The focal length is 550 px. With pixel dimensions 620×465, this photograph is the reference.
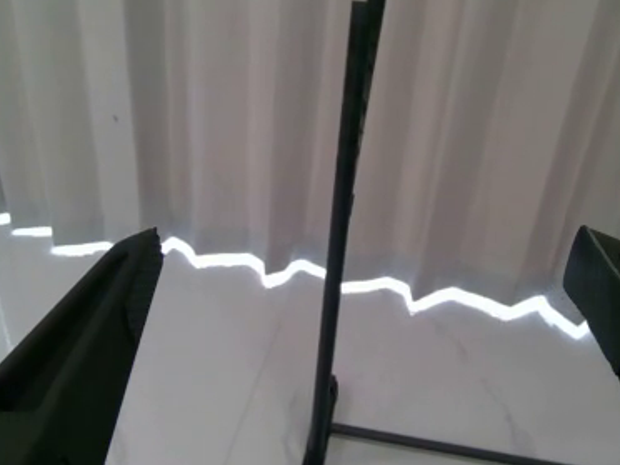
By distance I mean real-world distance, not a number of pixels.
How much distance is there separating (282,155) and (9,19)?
0.627 meters

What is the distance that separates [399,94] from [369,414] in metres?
0.639

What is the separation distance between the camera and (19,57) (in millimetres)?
1174

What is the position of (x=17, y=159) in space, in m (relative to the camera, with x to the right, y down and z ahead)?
(-0.676, -0.169, 1.275)

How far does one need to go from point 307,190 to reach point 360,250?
18.2cm

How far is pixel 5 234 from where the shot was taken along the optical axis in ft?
4.636

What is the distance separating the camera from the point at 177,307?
4.182 feet

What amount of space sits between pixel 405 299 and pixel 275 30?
0.671m

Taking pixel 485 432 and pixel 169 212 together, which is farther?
pixel 169 212

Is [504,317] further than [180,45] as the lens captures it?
Yes

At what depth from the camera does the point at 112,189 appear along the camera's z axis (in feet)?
4.126

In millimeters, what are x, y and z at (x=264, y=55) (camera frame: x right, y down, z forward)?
(-88, -343, 1075)

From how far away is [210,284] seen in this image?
4.353 ft

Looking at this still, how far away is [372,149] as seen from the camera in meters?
1.144

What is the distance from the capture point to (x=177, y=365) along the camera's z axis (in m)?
1.122

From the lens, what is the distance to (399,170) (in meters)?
1.159

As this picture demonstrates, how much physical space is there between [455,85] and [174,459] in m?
0.865

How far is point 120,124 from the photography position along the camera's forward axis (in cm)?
119.6

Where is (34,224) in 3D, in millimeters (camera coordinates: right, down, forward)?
(-679, -20, 1350)

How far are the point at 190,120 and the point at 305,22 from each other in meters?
0.316

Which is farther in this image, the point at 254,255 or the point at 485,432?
the point at 254,255
